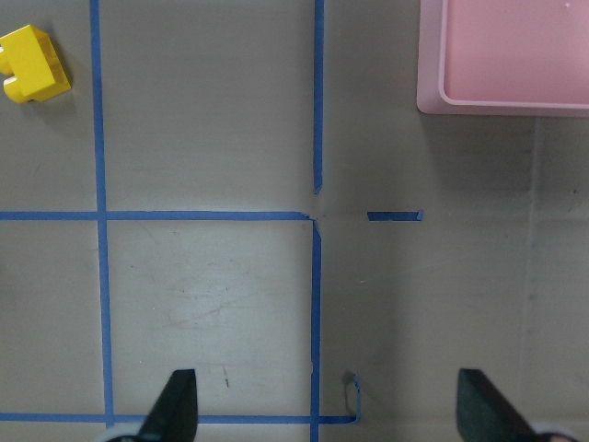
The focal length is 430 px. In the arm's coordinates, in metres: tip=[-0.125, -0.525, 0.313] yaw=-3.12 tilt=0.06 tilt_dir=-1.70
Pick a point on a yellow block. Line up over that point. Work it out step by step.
Yellow block: at (32, 62)
Spot straight below the gripper: (307, 259)
Error right in the picture ≈ -0.278 m
Error up in the picture ≈ 0.211 m
Picture right, in the arm's axes = (cos(yaw), sin(yaw)) = (cos(-3.12), sin(-3.12)) = (-1.000, -0.022)
Picture up, in the arm's axes = (-sin(yaw), cos(yaw)) = (0.022, -1.000)
Move = error right × picture right + error up × picture up = -0.278 × (-1.000, -0.022) + 0.211 × (0.022, -1.000) = (0.283, -0.205) m
New position = tip + move = (-0.125, -0.525) + (0.283, -0.205) = (0.158, -0.730) m
Distance to move = √(0.283² + (-0.205)²) = 0.349 m
Lined up before the move (within 0.02 m)? 0.349 ≥ 0.02, so no
